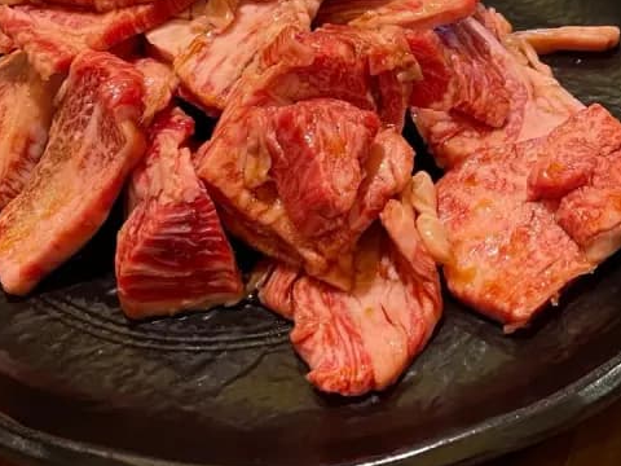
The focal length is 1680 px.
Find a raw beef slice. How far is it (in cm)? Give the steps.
Pixel: (70, 174)
Endpoints: (8, 290), (130, 65)
Apparent size = √((130 - 8)² + (290 - 65)²) = 256 px
True size ≈ 7.3 cm
Depth = focal length · true size / apparent size = 1680 · 7.3 / 256 = 47.9 cm
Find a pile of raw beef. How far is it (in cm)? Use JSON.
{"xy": [294, 106], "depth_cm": 46.9}
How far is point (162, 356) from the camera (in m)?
0.455
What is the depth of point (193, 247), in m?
0.459
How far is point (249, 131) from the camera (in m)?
0.469
